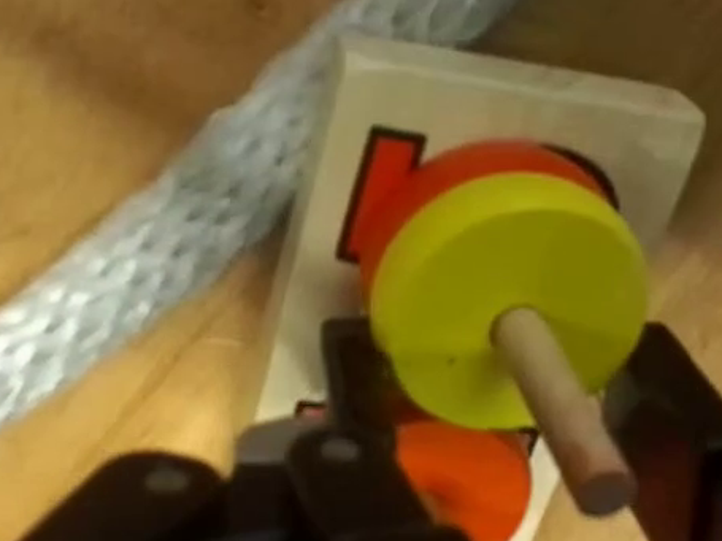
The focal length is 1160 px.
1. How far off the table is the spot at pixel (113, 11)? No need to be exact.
It's 0cm up.
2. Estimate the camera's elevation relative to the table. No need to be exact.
The camera is at 17cm.
